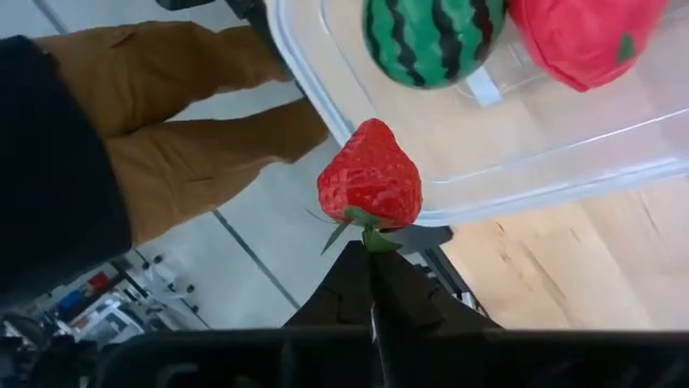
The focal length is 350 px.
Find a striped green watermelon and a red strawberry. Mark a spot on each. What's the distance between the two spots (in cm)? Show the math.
Striped green watermelon: at (433, 39), depth ~ 13.7 cm
Red strawberry: at (369, 177), depth ~ 10.3 cm
Gap in the image plane ~ 6.3 cm
Depth gap = 13.7 - 10.3 = 3.4 cm
Total distance = sqrt(gap in the image plane**2 + depth gap**2) = sqrt(6.3**2 + 3.4**2) = 7.2 cm
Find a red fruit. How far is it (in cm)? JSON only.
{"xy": [588, 39], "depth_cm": 12.3}
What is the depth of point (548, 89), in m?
0.18
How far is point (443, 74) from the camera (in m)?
0.15
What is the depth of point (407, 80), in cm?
15.6
